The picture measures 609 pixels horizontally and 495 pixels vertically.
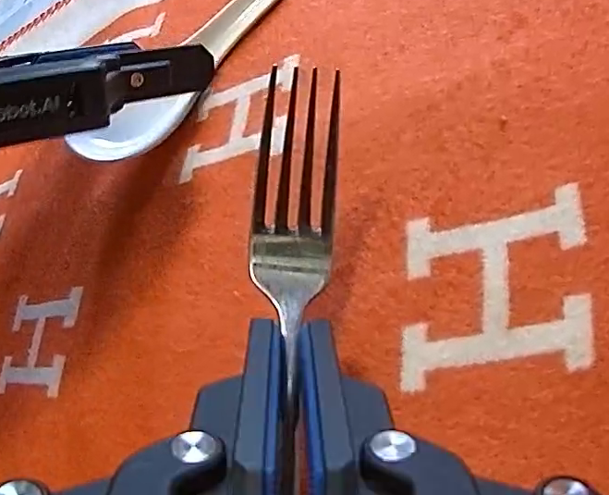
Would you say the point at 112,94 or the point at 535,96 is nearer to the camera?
the point at 535,96

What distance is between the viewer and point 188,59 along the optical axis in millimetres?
201

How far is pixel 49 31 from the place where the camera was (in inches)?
13.82

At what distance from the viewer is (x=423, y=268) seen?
13.9 cm

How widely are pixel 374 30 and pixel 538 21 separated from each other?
5.8cm

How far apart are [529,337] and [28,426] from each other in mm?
177

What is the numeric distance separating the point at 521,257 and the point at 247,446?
7.8cm

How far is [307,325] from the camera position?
12.2 centimetres

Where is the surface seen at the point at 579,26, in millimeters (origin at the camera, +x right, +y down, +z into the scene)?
(81, -62, 142)

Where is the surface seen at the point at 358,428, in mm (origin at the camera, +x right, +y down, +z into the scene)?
(9, 30, 90)

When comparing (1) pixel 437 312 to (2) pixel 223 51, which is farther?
(2) pixel 223 51

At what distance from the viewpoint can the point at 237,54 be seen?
217mm

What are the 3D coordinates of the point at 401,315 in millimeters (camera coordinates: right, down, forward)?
(24, 17, 137)

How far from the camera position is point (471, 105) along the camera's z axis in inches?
5.94

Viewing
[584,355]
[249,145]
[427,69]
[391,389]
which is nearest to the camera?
[584,355]

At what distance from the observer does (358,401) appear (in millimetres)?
98

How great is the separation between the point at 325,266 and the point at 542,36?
92 millimetres

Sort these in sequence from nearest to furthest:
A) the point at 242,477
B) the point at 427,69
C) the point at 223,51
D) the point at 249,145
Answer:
the point at 242,477 < the point at 427,69 < the point at 249,145 < the point at 223,51

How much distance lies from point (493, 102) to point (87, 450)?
0.167 metres

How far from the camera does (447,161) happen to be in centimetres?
14.8

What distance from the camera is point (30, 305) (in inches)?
8.70

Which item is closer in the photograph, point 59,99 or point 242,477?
point 242,477

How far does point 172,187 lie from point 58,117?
62mm
